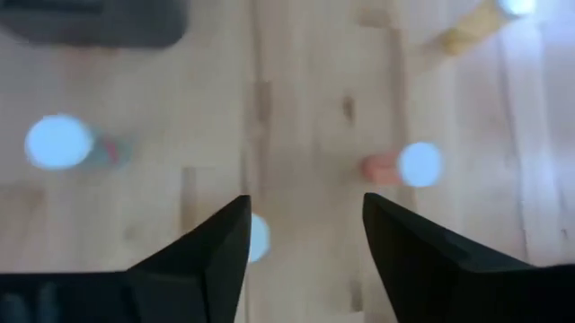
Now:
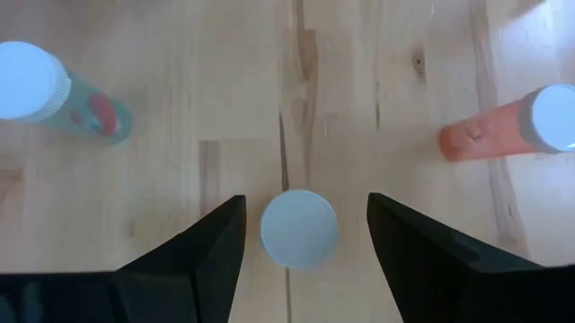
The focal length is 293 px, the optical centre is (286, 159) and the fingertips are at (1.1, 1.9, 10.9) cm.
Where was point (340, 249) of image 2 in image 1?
[283, 250]
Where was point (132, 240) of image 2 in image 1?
[131, 242]
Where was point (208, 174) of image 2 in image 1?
[188, 193]
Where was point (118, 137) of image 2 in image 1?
[118, 166]
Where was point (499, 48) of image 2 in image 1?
[412, 96]
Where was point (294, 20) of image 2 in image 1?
[254, 75]
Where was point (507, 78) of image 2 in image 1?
[417, 119]
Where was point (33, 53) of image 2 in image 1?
[69, 124]
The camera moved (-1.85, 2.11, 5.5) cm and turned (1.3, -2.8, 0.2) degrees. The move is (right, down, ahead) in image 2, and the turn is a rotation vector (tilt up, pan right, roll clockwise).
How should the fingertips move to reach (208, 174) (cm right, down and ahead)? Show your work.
In image 1: (188, 193)
Lens distortion: small
With the camera's turn undone = (188, 193) rotated by (-1.3, 2.8, -0.2) degrees = (204, 200)
Shift in y = 200 - 174 = 26 px
Pixels from centre = 200 - 159 = 41 px
Depth = (focal length × move down - pixels from centre × move ahead) / shift = (293 × 2.11 - 41 × 5.5) / 26 = (618.23 - 225.5) / 26 = 392.73 / 26 = 15.1 cm
Right of the camera = (x - centre x) × depth / focal length = (208 - 286) × 15.1 / 293 = -4.0 cm
Down from the camera = (y - centre y) × depth / focal length = (174 - 159) × 15.1 / 293 = 0.8 cm
Offset = (right, down, depth) - fingertips = (-4.0, 0.8, 15.1) - (1.1, 1.9, 10.9) = (-5.1, -1.1, 4.2) cm
Between the fingers? no
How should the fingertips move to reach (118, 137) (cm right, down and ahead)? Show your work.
In image 1: (118, 166)
Lens distortion: small
With the camera's turn undone = (118, 166) rotated by (-1.3, 2.8, -0.2) degrees = (136, 173)
Shift in y = 173 - 137 = 36 px
Pixels from centre = 173 - 159 = 14 px
Depth = (focal length × move down - pixels from centre × move ahead) / shift = (293 × 2.11 - 14 × 5.5) / 36 = (618.23 - 77) / 36 = 541.23 / 36 = 15.0 cm
Right of the camera = (x - centre x) × depth / focal length = (118 - 286) × 15.0 / 293 = -8.6 cm
Down from the camera = (y - centre y) × depth / focal length = (137 - 159) × 15.0 / 293 = -1.1 cm
Offset = (right, down, depth) - fingertips = (-8.6, -1.1, 15.0) - (1.1, 1.9, 10.9) = (-9.7, -3.0, 4.1) cm
Between the fingers? no
